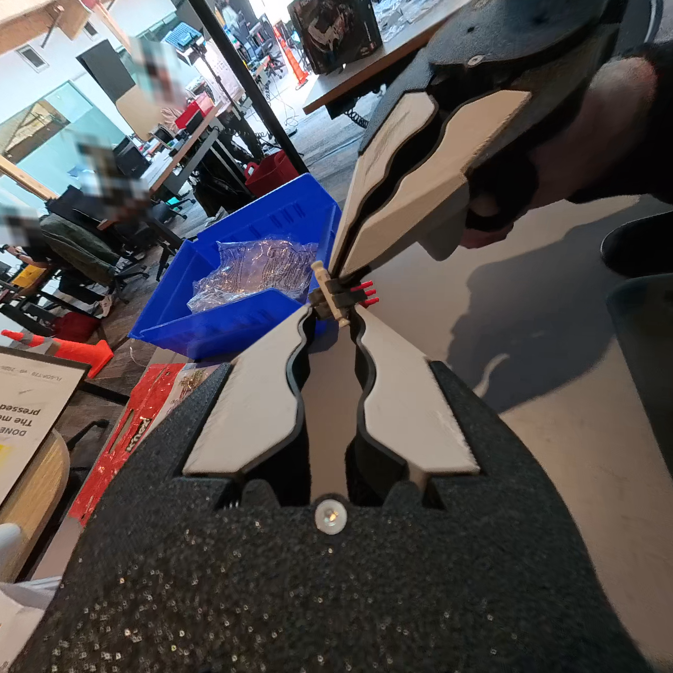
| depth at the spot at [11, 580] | 16.2 cm. |
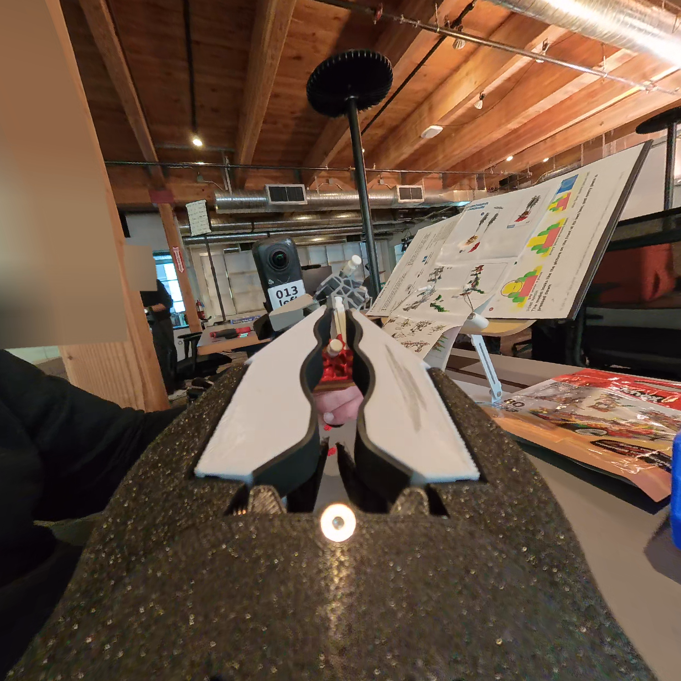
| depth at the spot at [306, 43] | 288.0 cm. |
